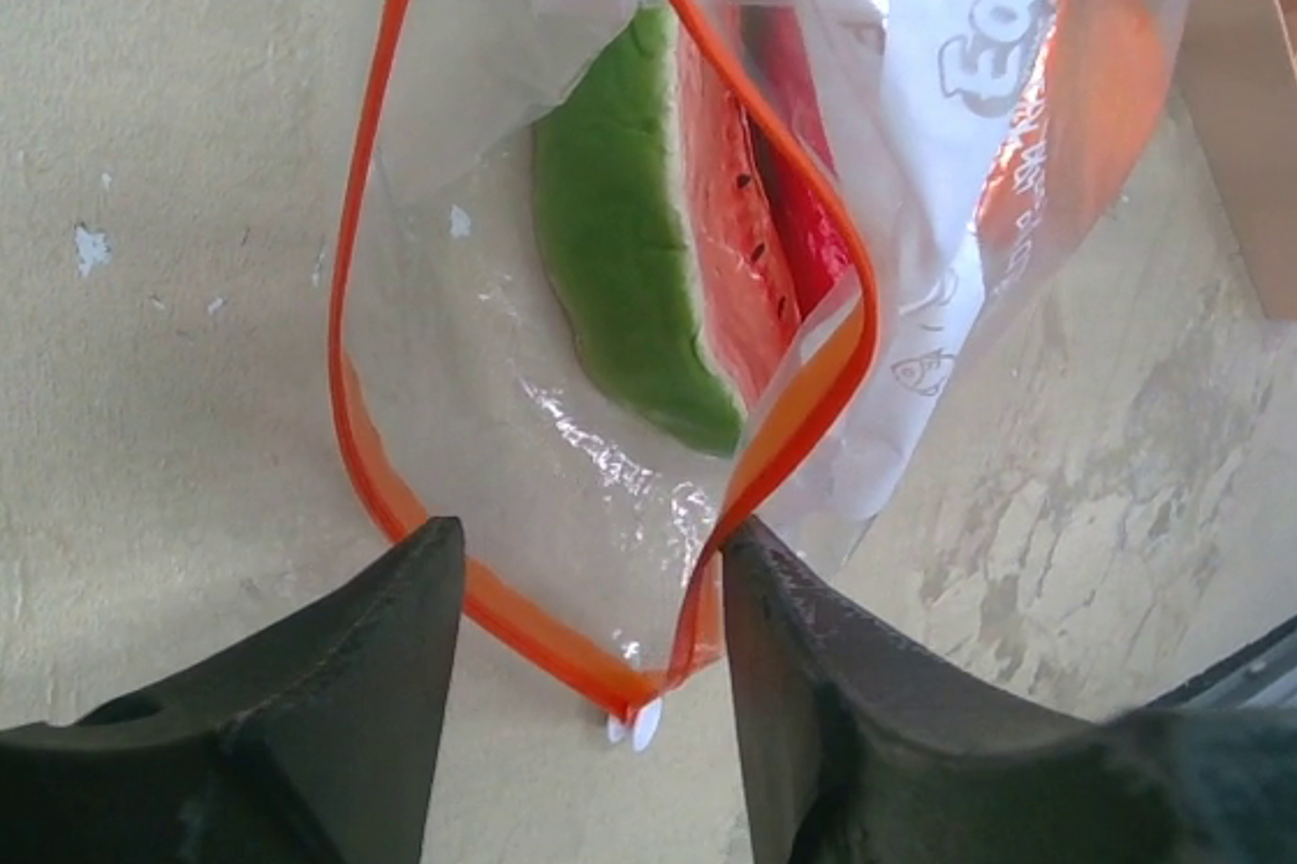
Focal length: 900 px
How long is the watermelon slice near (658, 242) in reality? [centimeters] 9.6
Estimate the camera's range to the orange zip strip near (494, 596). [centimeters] 21.7
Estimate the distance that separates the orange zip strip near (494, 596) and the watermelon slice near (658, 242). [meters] 0.093
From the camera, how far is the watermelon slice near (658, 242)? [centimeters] 19.5
